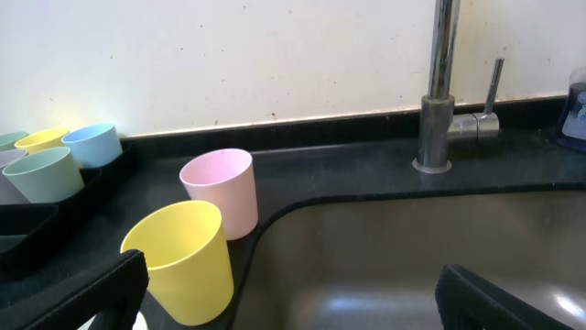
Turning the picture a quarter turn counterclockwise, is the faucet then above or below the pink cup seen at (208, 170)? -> above
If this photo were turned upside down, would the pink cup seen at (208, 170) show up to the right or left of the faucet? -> right
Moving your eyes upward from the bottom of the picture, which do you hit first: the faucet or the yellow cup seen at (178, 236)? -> the yellow cup
